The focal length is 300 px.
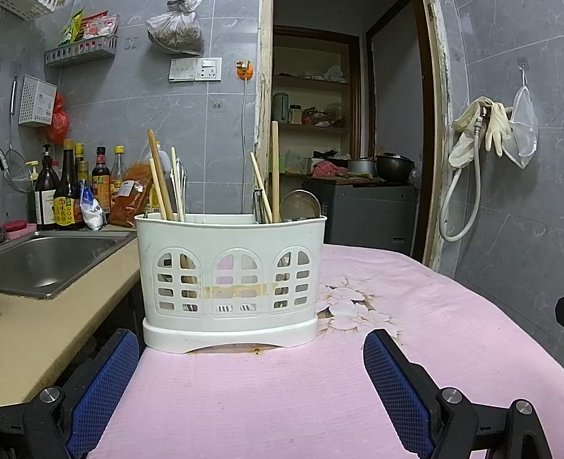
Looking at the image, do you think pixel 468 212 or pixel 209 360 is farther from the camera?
pixel 468 212

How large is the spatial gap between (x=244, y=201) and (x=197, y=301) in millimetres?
733

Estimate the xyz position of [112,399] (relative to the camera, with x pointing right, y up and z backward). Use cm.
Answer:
(-5.4, -5.5, -7.4)

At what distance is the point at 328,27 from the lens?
1.972 metres

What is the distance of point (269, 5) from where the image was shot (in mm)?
845

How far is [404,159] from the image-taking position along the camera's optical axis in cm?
145.7

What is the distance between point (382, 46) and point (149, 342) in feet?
7.263

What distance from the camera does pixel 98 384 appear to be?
0.066m

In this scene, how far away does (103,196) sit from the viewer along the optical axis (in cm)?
82.3

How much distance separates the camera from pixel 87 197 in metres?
0.714

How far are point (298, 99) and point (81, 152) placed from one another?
1784 mm

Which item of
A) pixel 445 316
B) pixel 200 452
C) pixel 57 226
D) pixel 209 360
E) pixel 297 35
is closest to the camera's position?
pixel 200 452

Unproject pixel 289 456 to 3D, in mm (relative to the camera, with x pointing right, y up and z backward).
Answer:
(9, -140, -146)

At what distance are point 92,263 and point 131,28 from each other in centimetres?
87.4

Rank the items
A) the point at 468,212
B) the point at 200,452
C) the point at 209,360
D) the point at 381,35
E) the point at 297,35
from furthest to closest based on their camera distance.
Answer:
the point at 297,35, the point at 381,35, the point at 468,212, the point at 209,360, the point at 200,452

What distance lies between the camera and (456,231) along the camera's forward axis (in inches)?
42.21

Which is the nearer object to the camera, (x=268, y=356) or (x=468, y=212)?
(x=268, y=356)

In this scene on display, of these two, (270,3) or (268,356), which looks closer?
(268,356)

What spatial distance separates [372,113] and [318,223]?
2049mm

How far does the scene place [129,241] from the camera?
0.618 metres

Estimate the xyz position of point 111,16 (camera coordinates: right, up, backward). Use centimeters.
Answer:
(-57.1, 78.5, -72.5)

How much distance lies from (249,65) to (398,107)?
1.152 m

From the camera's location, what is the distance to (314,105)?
7.318 ft
